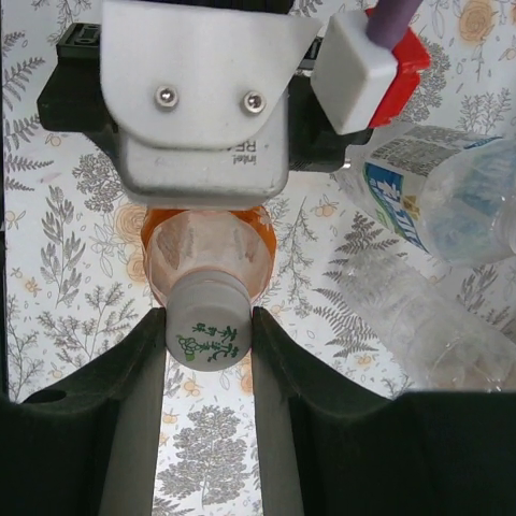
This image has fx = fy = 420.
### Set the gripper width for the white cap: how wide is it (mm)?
26 millimetres

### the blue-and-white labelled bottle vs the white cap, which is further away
The blue-and-white labelled bottle

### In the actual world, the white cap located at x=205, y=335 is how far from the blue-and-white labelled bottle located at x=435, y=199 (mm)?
161 millimetres

